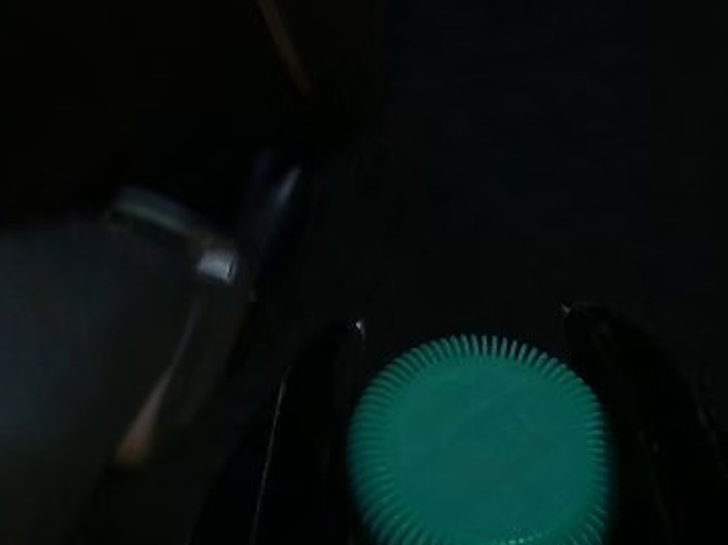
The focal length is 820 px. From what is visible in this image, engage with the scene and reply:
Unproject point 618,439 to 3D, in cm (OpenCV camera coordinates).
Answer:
(2.6, 1.7, 8.2)

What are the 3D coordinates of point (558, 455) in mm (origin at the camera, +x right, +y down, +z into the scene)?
(19, 18, 80)

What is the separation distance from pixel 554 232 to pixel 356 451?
585 mm

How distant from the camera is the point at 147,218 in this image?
12.04 inches

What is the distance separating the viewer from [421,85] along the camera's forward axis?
2.112 ft

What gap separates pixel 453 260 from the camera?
2.125ft

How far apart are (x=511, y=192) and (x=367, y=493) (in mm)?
586

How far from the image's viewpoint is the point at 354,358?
9.6cm

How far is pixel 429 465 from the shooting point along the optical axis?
7.9 centimetres

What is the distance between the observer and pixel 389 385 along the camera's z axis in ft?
0.28

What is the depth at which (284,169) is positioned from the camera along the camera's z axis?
25.51 inches

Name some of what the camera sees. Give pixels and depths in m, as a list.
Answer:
- ribbed green cap (483, 483): 0.078 m

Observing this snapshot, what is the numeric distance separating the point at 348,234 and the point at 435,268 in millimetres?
74

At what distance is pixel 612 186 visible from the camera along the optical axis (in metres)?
0.64
